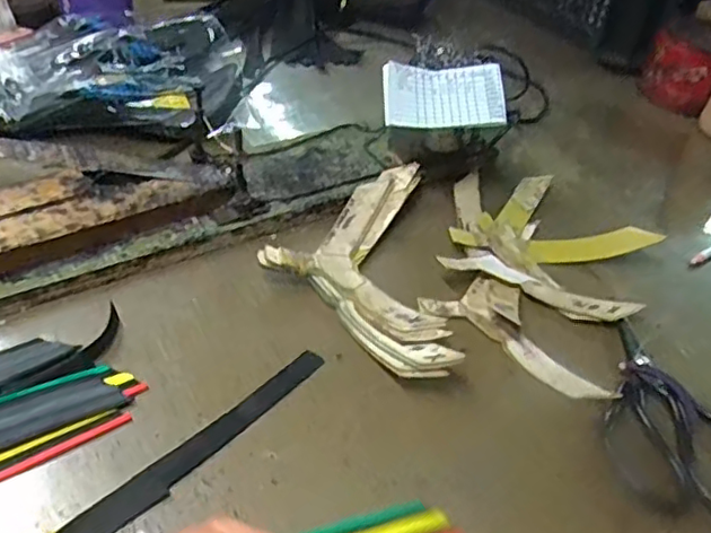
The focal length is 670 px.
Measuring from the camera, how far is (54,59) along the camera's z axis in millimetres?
695

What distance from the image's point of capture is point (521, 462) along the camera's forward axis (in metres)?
0.447

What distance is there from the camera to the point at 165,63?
75.2cm

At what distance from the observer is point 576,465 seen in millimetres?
447

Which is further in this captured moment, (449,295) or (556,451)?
(449,295)

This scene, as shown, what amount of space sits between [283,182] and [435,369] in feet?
0.800

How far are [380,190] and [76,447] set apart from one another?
33.2 centimetres

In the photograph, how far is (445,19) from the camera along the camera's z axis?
3.765 feet

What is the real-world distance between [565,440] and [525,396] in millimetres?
43

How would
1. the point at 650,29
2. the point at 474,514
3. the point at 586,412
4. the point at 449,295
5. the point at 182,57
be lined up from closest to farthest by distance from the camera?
the point at 474,514 → the point at 586,412 → the point at 449,295 → the point at 182,57 → the point at 650,29

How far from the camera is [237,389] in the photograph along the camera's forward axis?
1.515ft

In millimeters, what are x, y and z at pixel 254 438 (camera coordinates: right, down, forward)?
(-66, 112, 439)

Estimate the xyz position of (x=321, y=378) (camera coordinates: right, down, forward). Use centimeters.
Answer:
(-2.5, 8.0, 48.2)

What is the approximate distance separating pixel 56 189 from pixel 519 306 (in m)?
0.384

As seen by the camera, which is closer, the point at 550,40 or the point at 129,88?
the point at 129,88

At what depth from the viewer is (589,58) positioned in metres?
0.962

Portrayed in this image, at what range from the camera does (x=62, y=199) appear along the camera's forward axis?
53.1 centimetres

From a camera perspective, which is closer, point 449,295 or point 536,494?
point 536,494

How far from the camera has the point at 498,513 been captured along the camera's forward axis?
0.418 metres

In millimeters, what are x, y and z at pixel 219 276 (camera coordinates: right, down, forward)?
(-111, 8, 547)

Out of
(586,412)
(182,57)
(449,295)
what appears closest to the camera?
(586,412)

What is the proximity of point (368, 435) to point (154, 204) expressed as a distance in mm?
253

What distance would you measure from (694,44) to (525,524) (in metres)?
0.682
